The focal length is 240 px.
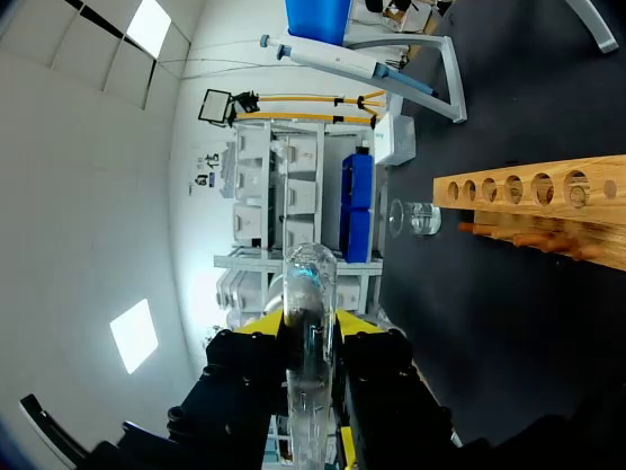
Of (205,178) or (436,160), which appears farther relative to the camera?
(205,178)

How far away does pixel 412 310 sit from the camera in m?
0.489

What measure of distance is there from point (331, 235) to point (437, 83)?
210.3cm

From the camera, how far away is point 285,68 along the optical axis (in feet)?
6.909

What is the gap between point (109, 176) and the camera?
1.381 meters

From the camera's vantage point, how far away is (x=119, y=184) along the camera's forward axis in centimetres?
153.1

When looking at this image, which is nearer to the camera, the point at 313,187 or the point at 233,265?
the point at 313,187

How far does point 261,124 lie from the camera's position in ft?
5.830

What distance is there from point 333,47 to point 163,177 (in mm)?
2650

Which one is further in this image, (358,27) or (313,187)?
(358,27)

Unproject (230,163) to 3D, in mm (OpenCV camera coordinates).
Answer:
(-857, -729, 2281)

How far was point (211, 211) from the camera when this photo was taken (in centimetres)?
237.6

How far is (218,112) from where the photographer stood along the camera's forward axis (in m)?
1.472

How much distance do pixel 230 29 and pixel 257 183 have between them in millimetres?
2210

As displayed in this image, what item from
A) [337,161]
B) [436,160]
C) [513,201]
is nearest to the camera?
[513,201]

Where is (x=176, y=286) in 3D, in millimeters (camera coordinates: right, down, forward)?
(-1681, 655, 2540)

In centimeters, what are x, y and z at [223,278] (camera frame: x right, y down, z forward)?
(-81.4, 40.5, 203.9)

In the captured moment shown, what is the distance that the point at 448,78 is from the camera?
27.9 cm

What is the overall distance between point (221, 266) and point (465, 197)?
1.960 meters

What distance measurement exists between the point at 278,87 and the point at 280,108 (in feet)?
0.951

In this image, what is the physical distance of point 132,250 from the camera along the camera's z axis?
1769 millimetres

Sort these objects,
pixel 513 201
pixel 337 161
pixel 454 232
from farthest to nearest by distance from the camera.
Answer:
1. pixel 337 161
2. pixel 454 232
3. pixel 513 201

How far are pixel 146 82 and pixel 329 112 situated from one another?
1.915 meters
